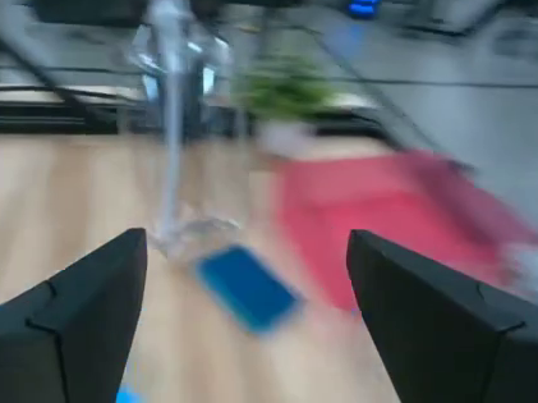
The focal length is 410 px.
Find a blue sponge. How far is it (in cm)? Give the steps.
Position in the image: (249, 289)
Endpoints: (213, 255), (279, 321)
Apparent span = √((279 - 213)² + (321 - 255)²) = 93 px
Actual span ≈ 10.4 cm
Distance from the camera = focal length · actual span / apparent span = 410 · 10.4 / 93 = 45.8 cm
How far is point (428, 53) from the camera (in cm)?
419.5
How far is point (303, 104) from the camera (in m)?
0.604
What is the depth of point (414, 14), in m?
4.739
